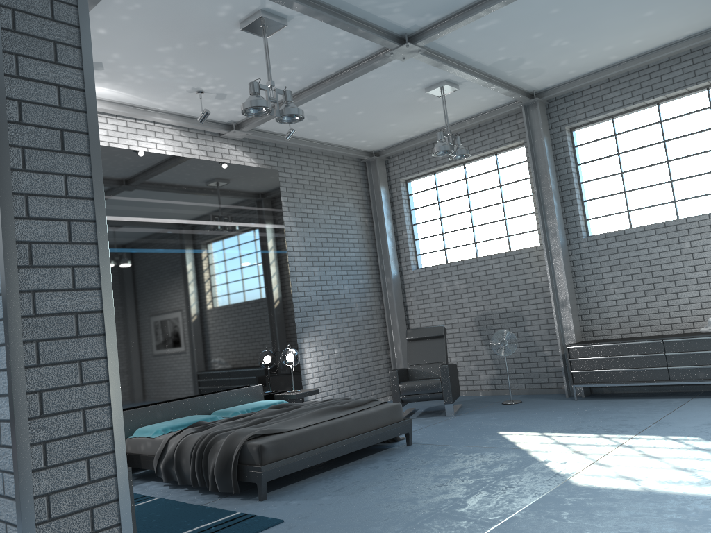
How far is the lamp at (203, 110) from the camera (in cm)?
682.9
